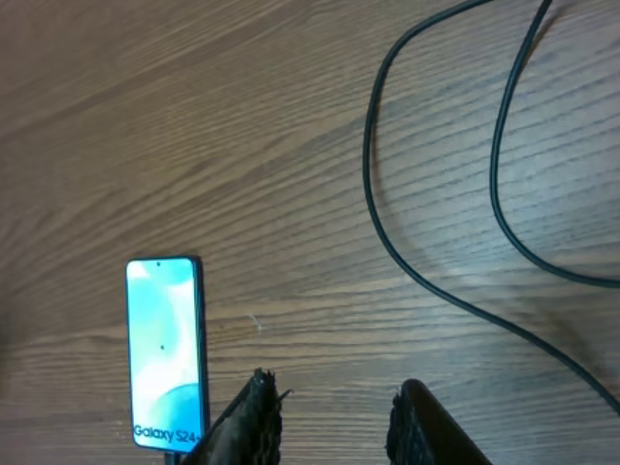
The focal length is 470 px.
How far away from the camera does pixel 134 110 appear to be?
422 millimetres

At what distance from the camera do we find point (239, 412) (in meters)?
0.076

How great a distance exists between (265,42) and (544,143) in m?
0.221

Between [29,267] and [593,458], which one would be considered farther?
[29,267]

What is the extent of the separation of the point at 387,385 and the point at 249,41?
11.06 inches

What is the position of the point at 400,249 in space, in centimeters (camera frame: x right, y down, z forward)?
(6.2, 1.2, 31.5)

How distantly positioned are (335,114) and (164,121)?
0.517ft

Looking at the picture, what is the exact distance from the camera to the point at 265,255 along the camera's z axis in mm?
361

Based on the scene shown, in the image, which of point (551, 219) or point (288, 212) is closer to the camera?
point (551, 219)

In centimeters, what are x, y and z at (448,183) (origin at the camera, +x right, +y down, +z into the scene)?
(9.2, -3.2, 30.3)

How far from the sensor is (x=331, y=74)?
1.120ft

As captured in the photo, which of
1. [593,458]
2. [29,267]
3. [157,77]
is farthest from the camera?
[29,267]

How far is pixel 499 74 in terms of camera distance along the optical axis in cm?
29.0

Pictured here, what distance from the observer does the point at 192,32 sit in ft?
1.303

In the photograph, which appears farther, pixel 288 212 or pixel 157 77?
pixel 157 77

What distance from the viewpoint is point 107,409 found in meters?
0.427

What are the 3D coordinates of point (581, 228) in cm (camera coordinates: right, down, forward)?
(16.4, -0.3, 26.8)

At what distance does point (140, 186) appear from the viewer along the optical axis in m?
0.416

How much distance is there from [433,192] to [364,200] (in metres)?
0.049

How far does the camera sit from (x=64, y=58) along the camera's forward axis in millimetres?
463

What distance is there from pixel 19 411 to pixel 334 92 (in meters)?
0.430

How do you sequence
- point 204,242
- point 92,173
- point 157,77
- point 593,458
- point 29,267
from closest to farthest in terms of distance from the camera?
point 593,458 < point 204,242 < point 157,77 < point 92,173 < point 29,267

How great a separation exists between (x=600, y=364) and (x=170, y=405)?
31.6 cm
